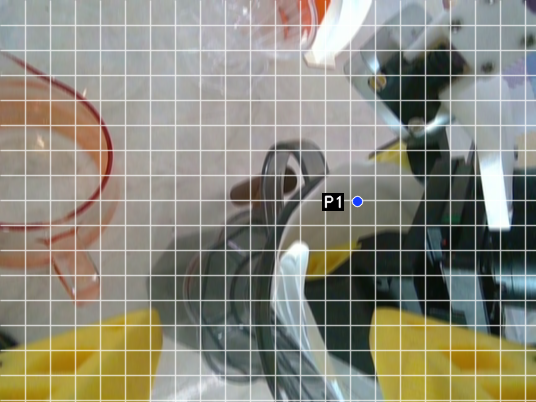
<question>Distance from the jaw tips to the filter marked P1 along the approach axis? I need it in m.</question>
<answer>0.05 m</answer>
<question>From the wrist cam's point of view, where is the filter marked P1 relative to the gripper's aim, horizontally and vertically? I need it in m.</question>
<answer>right: 0.04 m / up: 0.02 m</answer>
